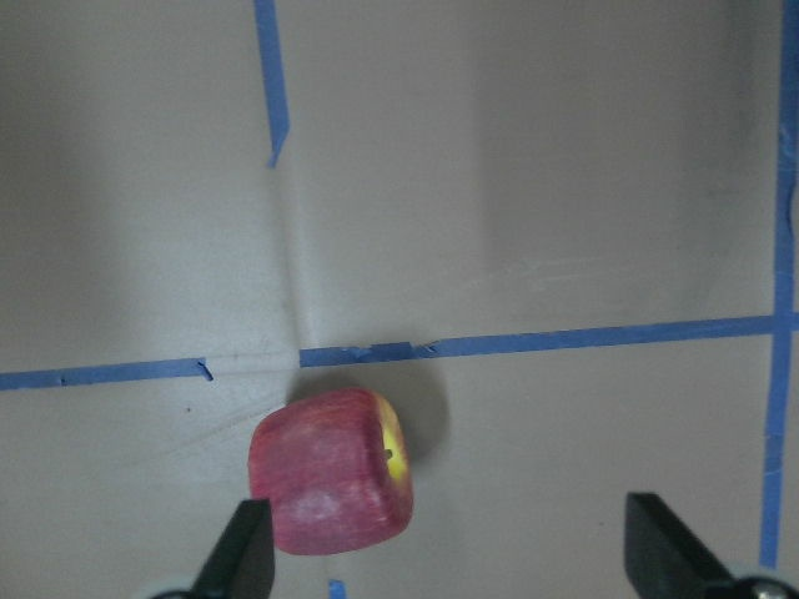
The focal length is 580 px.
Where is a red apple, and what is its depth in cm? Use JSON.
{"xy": [328, 456], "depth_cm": 24.9}
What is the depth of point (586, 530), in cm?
32.3
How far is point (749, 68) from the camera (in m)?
0.266
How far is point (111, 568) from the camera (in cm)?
33.9
